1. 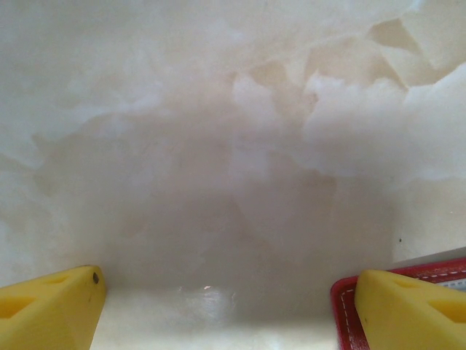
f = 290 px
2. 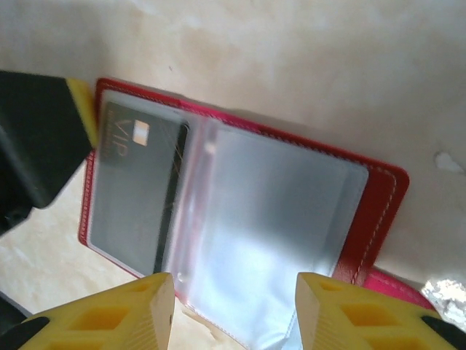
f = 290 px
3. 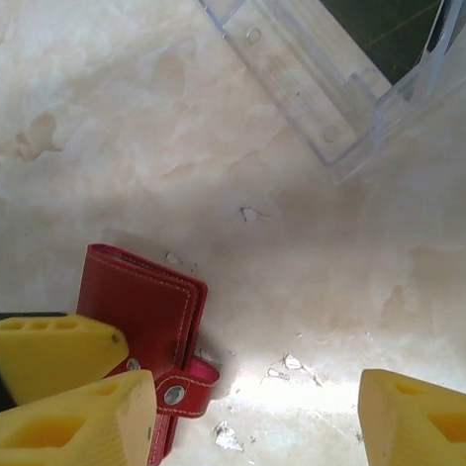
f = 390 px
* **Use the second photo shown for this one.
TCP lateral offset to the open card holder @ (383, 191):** 55 millimetres to the right
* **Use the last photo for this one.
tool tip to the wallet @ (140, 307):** 117 millimetres
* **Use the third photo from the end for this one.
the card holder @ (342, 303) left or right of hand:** Right
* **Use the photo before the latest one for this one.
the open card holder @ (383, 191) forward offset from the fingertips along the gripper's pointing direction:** 23 millimetres
